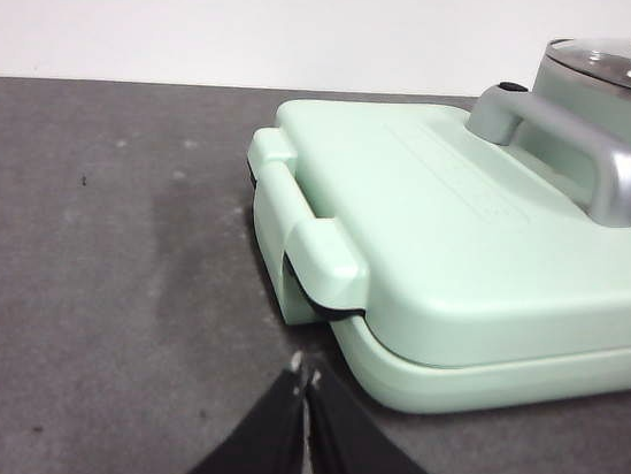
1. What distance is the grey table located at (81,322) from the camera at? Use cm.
I'd estimate 29.1 cm.
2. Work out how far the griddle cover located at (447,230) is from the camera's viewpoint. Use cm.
Maybe 25.5 cm.
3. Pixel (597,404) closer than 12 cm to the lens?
No.
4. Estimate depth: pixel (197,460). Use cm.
It's 23.0 cm away.
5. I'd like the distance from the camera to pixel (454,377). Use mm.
It's 224 mm away.
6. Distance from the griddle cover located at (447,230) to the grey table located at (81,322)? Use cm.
I'd say 20.6 cm.
